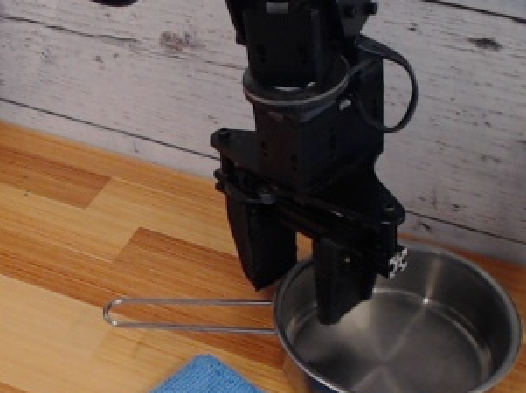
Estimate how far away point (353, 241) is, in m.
0.424
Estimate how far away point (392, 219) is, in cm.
40.3
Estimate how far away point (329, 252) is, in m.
0.426
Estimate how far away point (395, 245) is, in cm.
41.9
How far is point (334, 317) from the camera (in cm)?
45.2
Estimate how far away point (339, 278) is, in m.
0.432
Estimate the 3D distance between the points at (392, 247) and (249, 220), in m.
0.070
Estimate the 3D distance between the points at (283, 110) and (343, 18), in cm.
4.3
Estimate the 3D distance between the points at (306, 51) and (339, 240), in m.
0.077
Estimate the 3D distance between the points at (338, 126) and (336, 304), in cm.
7.5
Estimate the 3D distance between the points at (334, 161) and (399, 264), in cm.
4.9
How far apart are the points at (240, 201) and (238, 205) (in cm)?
0.3
